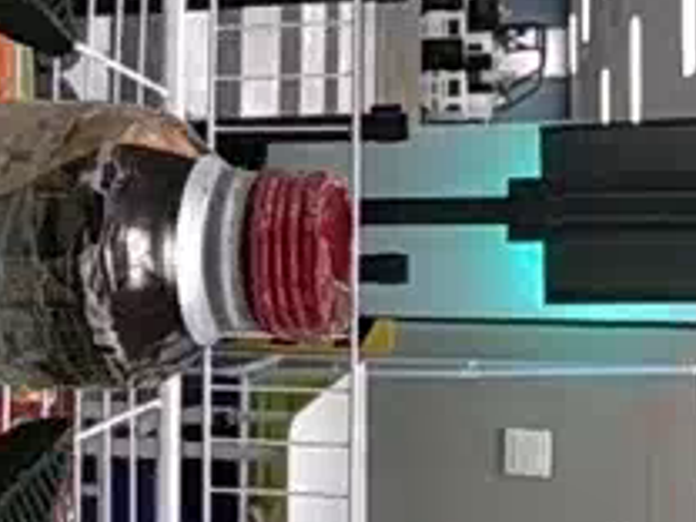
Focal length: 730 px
Give me the depth of the surface at (480, 108). Answer in a sentence.
The surface at (480, 108) lies at roughly 9.33 meters from the camera.
What's the distance to the surface at (500, 383) from the camera position? Answer in a sentence.
In this image, the depth of the surface at (500, 383) is roughly 2.03 meters.
Say the depth of the surface at (590, 483). Answer in a sentence.
The image puts the surface at (590, 483) at a depth of 1.96 meters.
The surface at (587, 175) — depth? Answer in a sentence.
The distance from the camera to the surface at (587, 175) comes out to 1.25 meters.
From the camera's point of view, is the surface at (436, 296) or the surface at (523, 179) farther away? Answer in a sentence.
Of the surface at (523, 179) and the surface at (436, 296), the more distant from the viewpoint is the surface at (436, 296).
How far do you reckon the surface at (500, 383) is from the surface at (436, 296)? Answer in a sentence.
As the crow flies, the surface at (500, 383) to the surface at (436, 296) is 0.30 meters.
How much distance separates the camera from the surface at (506, 446)? Answer in a sentence.
The surface at (506, 446) appears at a camera distance of 2.01 meters.
How far are the surface at (523, 179) and the surface at (506, 446) from each other? Answer in a sentence.
Measured in 3D, the distance from the surface at (523, 179) to the surface at (506, 446) is 1.00 meters.
